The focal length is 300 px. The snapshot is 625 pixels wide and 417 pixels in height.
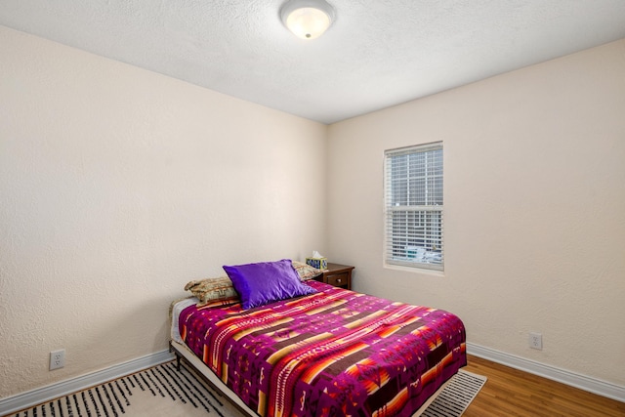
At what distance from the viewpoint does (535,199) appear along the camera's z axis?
8.38 ft

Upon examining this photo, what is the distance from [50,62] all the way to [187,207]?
1.45 metres

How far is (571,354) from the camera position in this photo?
236 centimetres

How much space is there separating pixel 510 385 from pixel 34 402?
344 cm

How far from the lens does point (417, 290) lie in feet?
10.8

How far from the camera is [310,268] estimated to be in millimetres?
3309

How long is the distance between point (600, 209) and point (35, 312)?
417cm

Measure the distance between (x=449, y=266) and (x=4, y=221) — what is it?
3629 millimetres

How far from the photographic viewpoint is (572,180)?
7.83 feet

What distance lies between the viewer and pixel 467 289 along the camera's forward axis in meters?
2.93

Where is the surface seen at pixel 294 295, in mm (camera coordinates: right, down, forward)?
(-163, 783, 2738)

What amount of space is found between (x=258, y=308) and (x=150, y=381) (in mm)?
1008

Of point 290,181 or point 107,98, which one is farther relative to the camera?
point 290,181

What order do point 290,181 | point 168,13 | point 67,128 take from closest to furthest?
point 168,13 → point 67,128 → point 290,181

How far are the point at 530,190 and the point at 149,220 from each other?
10.8 feet

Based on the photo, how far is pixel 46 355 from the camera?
217 centimetres

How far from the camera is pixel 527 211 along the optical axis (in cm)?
259

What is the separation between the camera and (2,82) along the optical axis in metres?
2.06

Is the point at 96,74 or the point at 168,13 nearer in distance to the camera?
the point at 168,13

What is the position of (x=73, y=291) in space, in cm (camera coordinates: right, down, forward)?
(-180, 63, 229)

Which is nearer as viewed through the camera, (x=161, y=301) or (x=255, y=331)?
(x=255, y=331)

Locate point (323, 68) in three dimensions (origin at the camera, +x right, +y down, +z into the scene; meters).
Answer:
(0.10, -1.21, 2.64)

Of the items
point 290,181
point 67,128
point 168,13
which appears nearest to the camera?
point 168,13
